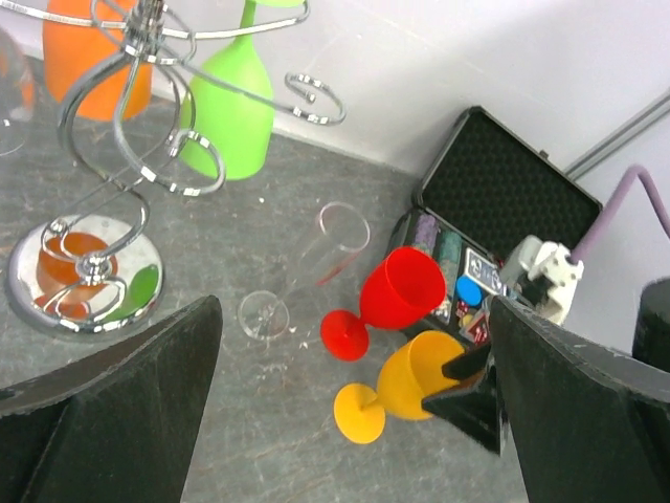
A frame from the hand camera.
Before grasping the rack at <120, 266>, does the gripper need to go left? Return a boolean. true
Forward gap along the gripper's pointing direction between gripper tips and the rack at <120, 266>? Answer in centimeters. 21.7 centimeters
